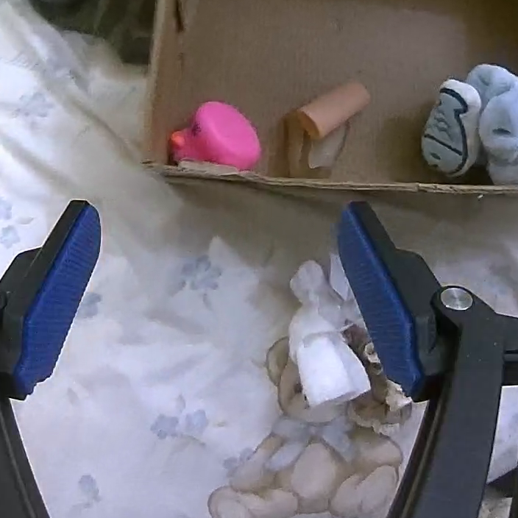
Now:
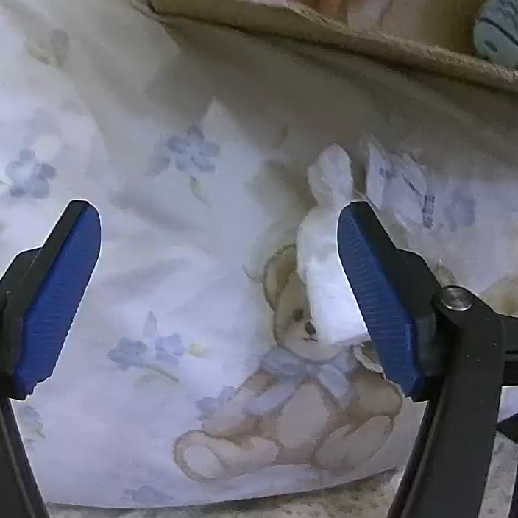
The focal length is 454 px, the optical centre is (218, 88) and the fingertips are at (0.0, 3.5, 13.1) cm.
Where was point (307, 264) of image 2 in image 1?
[297, 349]
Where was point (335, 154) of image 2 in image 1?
[310, 267]
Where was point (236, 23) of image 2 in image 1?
[224, 178]
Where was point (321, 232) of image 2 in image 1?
[304, 326]
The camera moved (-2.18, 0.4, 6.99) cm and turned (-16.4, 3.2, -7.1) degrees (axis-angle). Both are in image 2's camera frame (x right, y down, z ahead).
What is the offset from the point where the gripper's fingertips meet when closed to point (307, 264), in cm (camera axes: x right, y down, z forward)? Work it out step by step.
Same point in image 1: (297, 349)
Lens distortion: noticeable, but triangulation still works here
Without the rotation = (297, 349) rotated by (16.4, -3.2, 7.1) degrees = (242, 201)
Parallax in x = 242 - 307 = -65 px
Pixels from centre = 242 - 218 = 24 px
Depth = (focal length × move right - pixels from centre × move ahead) / parallax = (454 × (-2.18) - 24 × 6.99) / (-65) = (-989.72 - 167.76) / (-65) = -1157.48 / (-65) = 17.8 cm
Right of the camera ≈ 3.7 cm
Down from the camera ≈ 7.4 cm
Offset = (right, down, depth) - fingertips = (3.7, 7.4, 17.8) - (0.0, 3.5, 13.1) = (3.7, 3.9, 4.7) cm
Between the fingers? no
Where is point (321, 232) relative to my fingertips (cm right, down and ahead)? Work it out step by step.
Same point in image 1: (304, 326)
Lens distortion: noticeable, but triangulation still works here
Without the rotation = (304, 326) rotated by (16.4, -3.2, 7.1) degrees = (251, 184)
Parallax in x = 251 - 321 = -70 px
Pixels from centre = 251 - 218 = 33 px
Depth = (focal length × move right - pixels from centre × move ahead) / parallax = (454 × (-2.18) - 33 × 6.99) / (-70) = (-989.72 - 230.67) / (-70) = -1220.39 / (-70) = 17.4 cm
Right of the camera ≈ 4.1 cm
Down from the camera ≈ 5.9 cm
Offset = (right, down, depth) - fingertips = (4.1, 5.9, 17.4) - (0.0, 3.5, 13.1) = (4.1, 2.4, 4.3) cm
Between the fingers? no
